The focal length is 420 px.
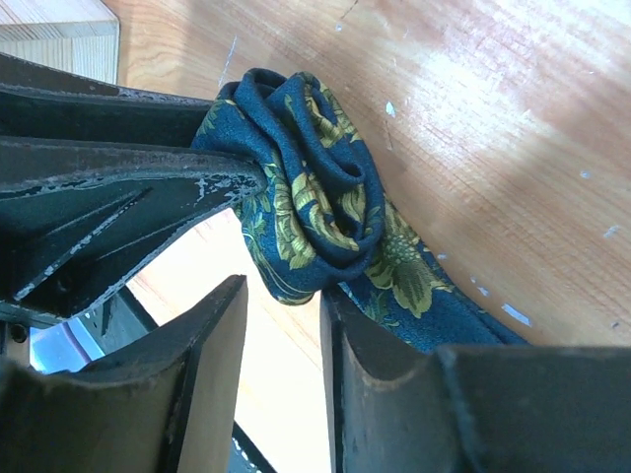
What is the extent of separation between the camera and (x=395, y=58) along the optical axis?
4.64 inches

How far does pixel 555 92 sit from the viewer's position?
0.098 m

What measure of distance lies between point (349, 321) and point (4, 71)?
108 millimetres

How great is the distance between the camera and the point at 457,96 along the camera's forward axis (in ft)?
0.365

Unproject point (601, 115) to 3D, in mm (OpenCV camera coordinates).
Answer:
(63, -26, 94)

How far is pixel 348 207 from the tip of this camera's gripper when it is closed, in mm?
44

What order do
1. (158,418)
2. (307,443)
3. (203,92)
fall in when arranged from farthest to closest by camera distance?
(307,443) → (203,92) → (158,418)

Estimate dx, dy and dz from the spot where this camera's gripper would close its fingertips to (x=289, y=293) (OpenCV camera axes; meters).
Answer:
(0.004, 0.000, -0.021)

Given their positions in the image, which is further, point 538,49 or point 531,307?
point 531,307

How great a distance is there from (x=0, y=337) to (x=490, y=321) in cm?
14.6

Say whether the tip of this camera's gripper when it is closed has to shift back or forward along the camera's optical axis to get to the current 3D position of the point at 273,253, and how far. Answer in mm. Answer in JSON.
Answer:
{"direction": "back", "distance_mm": 26}

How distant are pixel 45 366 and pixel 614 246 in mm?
502

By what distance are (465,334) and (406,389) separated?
0.093 meters

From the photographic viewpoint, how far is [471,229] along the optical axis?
0.123 m

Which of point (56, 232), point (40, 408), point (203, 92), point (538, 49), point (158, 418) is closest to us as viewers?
point (40, 408)

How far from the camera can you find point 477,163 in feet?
0.377

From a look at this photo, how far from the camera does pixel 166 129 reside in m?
0.127

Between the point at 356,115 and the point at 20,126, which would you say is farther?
the point at 356,115

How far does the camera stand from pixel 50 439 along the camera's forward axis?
0.041 meters

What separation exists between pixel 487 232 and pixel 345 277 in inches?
1.66

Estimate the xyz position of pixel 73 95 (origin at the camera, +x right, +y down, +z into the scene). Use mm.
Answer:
(-66, -38, 111)

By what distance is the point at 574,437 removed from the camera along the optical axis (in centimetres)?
3.0

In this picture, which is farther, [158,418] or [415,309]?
[415,309]

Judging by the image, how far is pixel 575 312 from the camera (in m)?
0.114

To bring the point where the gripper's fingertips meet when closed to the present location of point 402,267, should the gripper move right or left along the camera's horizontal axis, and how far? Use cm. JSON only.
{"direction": "right", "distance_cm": 3.9}

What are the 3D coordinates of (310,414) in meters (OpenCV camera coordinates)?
(-0.003, 0.092, 0.219)

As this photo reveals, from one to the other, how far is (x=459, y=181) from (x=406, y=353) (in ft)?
0.192
